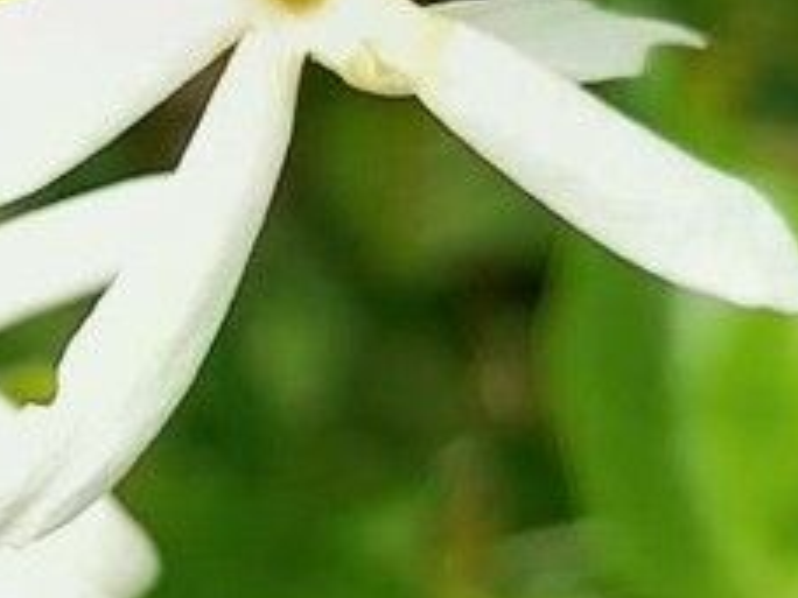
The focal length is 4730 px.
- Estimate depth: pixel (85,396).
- 13.7 centimeters
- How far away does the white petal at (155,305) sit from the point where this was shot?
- 13.9 centimeters
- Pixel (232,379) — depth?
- 24.8 centimeters
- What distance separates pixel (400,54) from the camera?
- 14.2 centimeters
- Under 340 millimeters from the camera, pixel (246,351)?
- Yes
